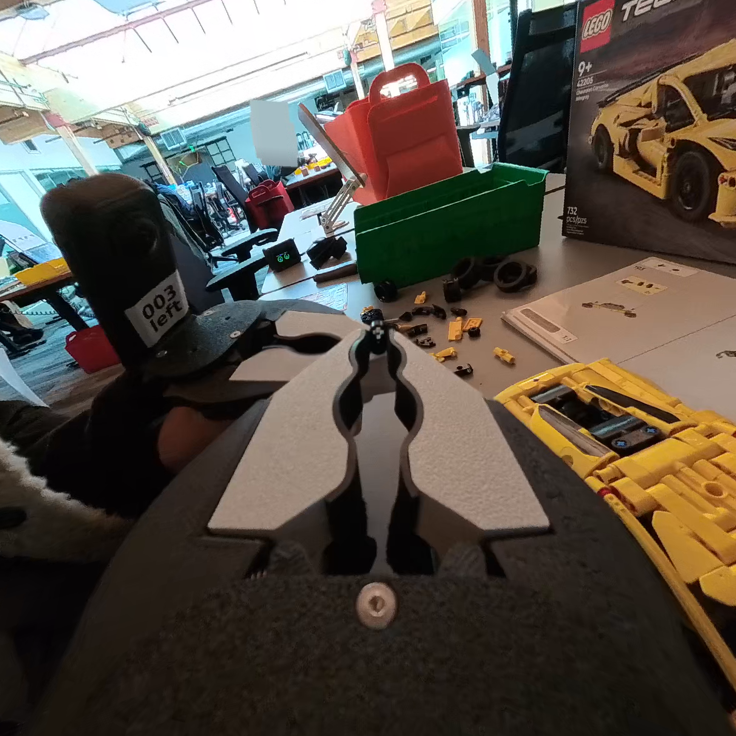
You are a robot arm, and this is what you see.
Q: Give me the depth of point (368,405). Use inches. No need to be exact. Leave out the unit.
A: 13
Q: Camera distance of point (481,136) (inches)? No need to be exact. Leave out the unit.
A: 128
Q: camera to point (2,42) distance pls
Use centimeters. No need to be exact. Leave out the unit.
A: 412
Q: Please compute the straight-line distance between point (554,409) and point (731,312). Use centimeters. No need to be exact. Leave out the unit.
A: 22
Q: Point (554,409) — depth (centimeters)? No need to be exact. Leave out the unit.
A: 21
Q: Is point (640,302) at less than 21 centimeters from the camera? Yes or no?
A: no
